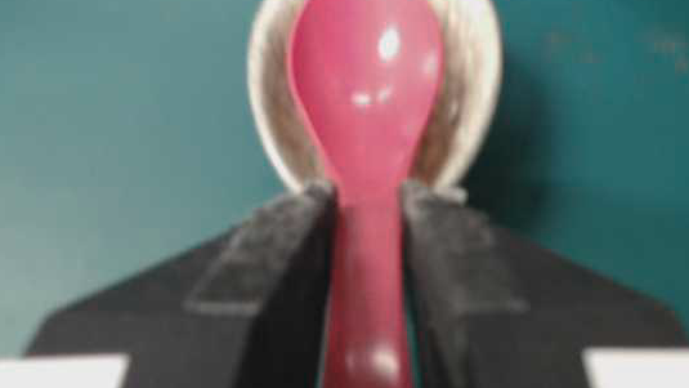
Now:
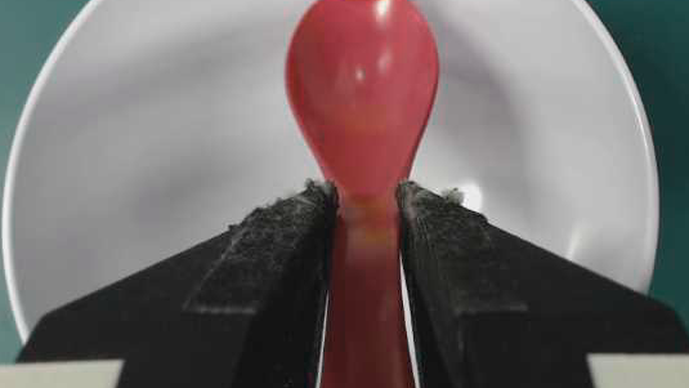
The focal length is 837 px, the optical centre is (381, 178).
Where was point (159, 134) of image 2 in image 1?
out of view
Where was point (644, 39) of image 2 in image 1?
out of view
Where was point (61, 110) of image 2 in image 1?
out of view
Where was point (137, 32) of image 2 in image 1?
out of view
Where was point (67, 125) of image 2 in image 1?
out of view
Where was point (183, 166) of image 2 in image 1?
out of view
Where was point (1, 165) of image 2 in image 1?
out of view
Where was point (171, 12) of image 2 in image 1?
out of view
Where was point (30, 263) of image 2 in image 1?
out of view
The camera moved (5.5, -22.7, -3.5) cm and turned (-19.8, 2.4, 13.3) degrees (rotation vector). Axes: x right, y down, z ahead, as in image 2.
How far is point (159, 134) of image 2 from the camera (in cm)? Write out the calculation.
Same point in image 1: out of view, so can't triangulate
Estimated depth ≈ 24.1 cm
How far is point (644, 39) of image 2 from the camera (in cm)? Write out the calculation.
Same point in image 1: out of view, so can't triangulate
Estimated depth ≈ 26.7 cm
